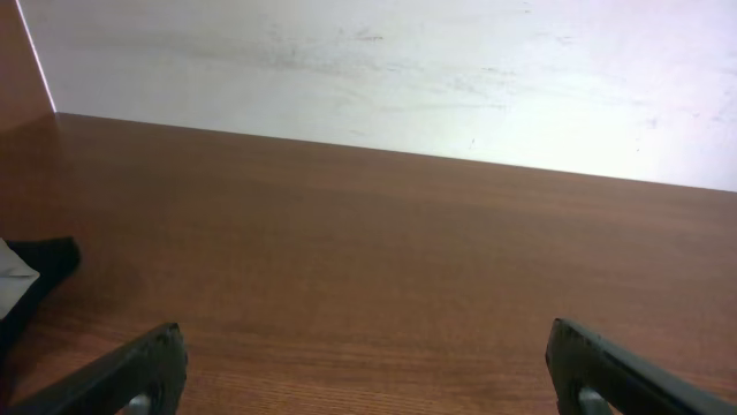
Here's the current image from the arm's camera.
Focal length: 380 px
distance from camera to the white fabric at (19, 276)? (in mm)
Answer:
296
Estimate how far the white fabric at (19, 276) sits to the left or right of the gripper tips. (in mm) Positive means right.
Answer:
-281
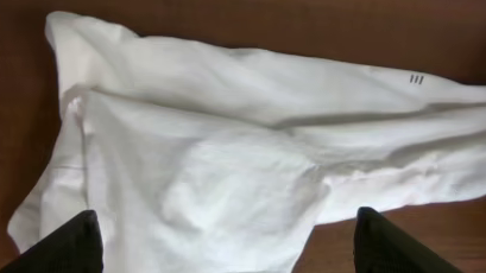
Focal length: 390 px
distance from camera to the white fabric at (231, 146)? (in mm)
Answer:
298
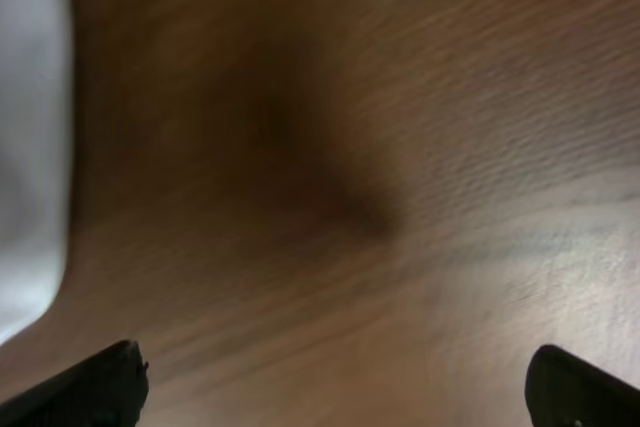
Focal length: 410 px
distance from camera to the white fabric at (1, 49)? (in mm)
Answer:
120
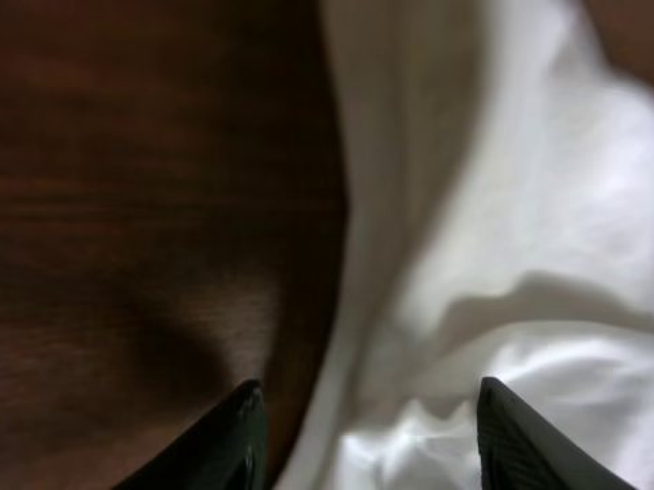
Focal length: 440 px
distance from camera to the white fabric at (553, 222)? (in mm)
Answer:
150
